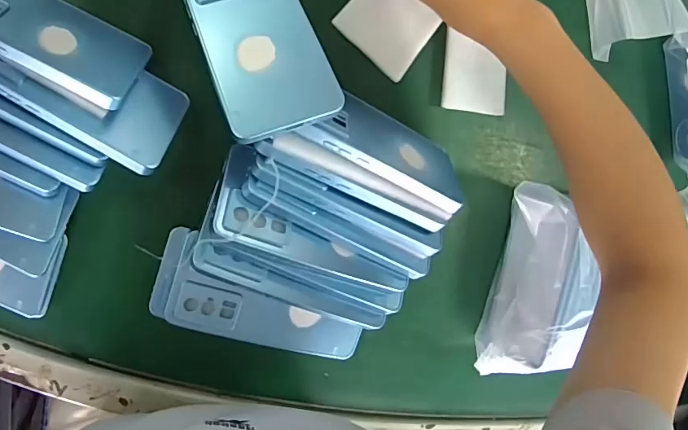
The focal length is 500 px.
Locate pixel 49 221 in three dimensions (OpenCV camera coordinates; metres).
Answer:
(-0.200, 0.010, 0.302)

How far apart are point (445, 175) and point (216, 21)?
0.699 ft

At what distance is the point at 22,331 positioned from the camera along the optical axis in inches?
13.50

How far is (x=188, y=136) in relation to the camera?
1.182 feet

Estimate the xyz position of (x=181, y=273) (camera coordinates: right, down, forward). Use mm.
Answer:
(-121, 46, 363)

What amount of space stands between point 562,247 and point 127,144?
36.9 centimetres

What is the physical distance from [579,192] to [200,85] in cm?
28.5

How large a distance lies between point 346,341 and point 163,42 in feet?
0.939

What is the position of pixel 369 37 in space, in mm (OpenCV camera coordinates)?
(22, -140, 382)

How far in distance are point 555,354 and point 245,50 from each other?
0.386m

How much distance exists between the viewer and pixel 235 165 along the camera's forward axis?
35.4 cm

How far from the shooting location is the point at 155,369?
402mm

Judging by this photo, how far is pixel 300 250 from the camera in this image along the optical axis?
36.6cm

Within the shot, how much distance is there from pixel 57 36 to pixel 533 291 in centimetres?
45.6

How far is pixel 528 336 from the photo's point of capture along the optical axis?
0.454 meters

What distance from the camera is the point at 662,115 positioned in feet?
1.876

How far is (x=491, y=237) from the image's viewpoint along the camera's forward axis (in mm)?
486

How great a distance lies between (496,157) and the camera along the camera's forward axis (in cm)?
46.8
